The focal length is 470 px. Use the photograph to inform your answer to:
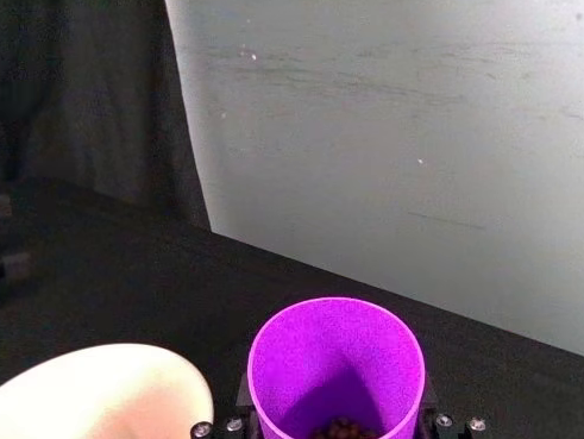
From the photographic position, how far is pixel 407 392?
153 mm

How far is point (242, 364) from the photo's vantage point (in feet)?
1.274

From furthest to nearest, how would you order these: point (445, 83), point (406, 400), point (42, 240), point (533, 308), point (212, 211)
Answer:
point (212, 211), point (533, 308), point (445, 83), point (42, 240), point (406, 400)

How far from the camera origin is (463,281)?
744 millimetres

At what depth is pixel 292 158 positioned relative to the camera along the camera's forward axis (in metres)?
0.856

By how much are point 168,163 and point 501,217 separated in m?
0.587

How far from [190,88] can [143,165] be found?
0.183m

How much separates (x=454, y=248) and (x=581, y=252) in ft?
0.569

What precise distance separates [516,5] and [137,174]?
70.2 cm

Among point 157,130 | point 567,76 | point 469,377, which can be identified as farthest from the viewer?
point 157,130

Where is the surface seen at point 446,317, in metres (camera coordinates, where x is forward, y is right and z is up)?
(0.424, 0.141, -0.089)

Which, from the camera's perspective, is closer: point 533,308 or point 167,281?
point 167,281

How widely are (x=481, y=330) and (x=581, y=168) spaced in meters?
0.318

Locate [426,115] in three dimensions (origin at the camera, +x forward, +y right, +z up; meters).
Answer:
(0.680, 0.197, 0.152)

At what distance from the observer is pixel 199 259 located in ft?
1.779

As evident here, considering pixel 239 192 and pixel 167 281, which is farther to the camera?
pixel 239 192

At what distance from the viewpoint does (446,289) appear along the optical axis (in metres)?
0.767

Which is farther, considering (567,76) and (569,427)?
(567,76)

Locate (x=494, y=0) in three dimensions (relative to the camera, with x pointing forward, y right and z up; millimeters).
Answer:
(575, 253, 275)

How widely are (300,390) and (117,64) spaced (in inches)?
31.63

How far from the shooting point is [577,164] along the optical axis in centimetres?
58.8

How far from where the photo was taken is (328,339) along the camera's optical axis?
0.537 ft

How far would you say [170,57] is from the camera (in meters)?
0.821
